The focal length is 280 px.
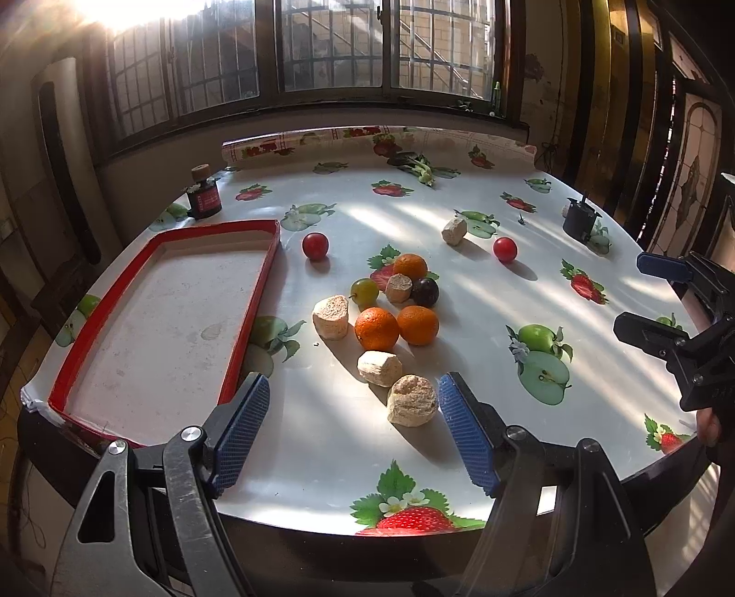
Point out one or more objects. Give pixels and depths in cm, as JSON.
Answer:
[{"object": "black container", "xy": [579, 220], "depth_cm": 36.4}, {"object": "rolled tablecloth", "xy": [367, 139], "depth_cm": 63.8}, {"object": "green grape", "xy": [364, 292], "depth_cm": 26.1}, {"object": "small dark bottle", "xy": [204, 195], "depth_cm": 42.1}, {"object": "green sprig", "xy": [418, 167], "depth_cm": 55.0}, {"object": "dark grape", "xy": [424, 292], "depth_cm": 26.1}]

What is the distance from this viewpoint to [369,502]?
142 millimetres

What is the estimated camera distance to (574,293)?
0.925 ft

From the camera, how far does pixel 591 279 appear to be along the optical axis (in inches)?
11.93

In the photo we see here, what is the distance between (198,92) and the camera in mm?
1212

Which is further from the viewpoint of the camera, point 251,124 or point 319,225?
point 251,124

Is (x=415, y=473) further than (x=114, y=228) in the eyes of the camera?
No

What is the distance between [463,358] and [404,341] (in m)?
0.05

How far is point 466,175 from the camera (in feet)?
1.91

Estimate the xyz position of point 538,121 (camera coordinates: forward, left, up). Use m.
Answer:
(1.062, -1.013, 0.981)

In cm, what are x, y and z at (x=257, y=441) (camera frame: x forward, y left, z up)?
(17.6, 6.8, -9.9)

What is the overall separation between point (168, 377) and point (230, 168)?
0.62m

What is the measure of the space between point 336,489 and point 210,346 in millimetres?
165

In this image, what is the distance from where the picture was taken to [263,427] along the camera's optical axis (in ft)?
0.60

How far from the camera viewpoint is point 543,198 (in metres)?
0.52

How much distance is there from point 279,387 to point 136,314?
0.697ft

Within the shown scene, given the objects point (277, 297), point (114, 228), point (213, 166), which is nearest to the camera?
point (277, 297)

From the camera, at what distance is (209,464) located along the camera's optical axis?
0.205 feet
